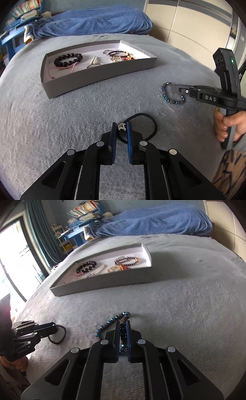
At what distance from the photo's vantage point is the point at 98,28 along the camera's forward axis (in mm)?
716

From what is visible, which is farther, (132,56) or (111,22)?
(111,22)

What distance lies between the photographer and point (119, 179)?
0.077 m

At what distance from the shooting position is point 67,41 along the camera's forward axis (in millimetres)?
418

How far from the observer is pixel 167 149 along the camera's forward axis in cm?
10.9

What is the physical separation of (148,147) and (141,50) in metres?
0.307

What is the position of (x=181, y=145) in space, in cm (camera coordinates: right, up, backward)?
(8.7, -6.6, -11.3)

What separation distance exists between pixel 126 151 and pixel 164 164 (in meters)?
0.053

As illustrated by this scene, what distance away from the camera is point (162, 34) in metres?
1.281

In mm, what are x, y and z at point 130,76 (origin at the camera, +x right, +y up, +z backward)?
(17, 55, -219)

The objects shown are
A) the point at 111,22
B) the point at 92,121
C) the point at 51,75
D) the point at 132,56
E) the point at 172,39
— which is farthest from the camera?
the point at 172,39

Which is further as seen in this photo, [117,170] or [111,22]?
[111,22]

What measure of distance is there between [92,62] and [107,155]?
0.749 ft

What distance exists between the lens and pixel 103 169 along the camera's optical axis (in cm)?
8.4

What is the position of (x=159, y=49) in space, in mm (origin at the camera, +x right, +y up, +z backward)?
(223, 312, -507)

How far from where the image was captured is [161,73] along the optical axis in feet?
0.852

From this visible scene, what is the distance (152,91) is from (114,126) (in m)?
0.119

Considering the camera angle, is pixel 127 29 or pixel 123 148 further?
pixel 127 29

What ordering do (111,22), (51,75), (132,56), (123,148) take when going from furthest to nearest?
(111,22), (132,56), (51,75), (123,148)

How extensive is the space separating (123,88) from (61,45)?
0.444 metres

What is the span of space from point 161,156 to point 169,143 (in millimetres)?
61

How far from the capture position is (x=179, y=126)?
0.447ft

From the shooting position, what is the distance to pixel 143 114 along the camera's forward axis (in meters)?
0.145
